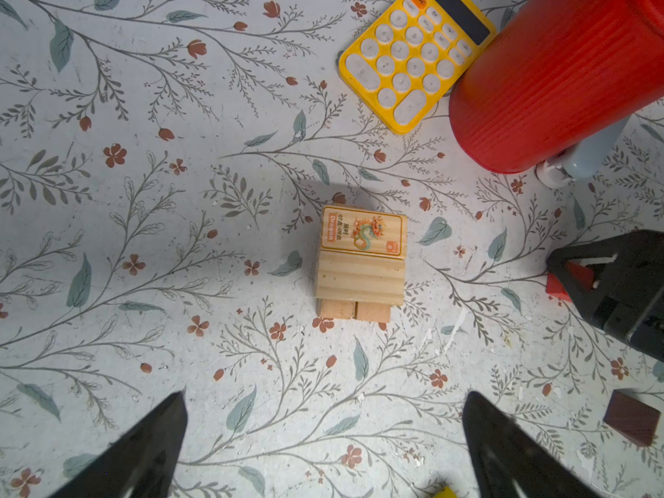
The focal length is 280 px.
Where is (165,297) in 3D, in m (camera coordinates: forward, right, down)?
(0.201, -0.122, 0.033)

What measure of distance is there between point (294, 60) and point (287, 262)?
16.6cm

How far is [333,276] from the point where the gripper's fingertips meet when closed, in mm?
95

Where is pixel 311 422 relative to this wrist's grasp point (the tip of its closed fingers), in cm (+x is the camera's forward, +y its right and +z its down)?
(11.6, -1.2, 7.1)

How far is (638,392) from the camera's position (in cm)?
26.6

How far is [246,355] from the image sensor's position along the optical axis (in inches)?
8.15

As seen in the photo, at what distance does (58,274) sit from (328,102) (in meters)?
0.240

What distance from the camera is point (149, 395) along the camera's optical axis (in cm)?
19.2

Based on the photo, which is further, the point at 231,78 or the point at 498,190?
the point at 498,190

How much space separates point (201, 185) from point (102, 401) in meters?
0.157

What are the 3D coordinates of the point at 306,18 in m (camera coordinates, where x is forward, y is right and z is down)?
(0.252, -0.023, -0.195)

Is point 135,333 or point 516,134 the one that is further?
point 516,134

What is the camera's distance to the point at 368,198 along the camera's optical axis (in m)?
0.241

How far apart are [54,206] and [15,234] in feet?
0.096

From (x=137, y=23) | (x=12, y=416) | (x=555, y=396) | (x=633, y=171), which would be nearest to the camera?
(x=12, y=416)

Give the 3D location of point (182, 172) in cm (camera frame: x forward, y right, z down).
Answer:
(21.5, -11.7, -5.6)

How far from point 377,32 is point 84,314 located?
1.027 feet

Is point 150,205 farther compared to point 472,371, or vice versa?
point 472,371

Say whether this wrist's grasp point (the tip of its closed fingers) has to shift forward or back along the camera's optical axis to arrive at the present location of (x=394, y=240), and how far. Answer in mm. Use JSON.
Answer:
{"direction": "forward", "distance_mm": 101}

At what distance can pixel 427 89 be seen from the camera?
25.0 centimetres

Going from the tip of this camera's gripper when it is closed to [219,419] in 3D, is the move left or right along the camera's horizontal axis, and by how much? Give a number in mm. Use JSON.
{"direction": "left", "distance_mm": 77}

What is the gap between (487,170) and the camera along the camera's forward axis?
26.7 centimetres

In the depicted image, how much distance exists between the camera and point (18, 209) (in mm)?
191

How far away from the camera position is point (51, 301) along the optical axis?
0.615ft

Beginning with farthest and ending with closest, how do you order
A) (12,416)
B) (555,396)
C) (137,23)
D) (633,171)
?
(633,171) → (555,396) → (137,23) → (12,416)

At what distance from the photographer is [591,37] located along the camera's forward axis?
0.156m

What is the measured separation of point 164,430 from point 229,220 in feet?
0.516
